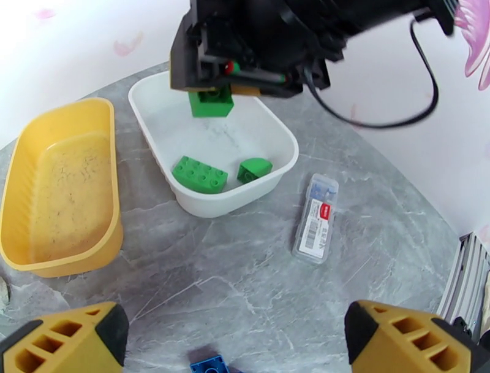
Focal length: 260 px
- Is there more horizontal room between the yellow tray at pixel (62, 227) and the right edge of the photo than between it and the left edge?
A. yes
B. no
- A
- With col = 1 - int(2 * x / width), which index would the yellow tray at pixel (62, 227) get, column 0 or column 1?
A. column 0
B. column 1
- B
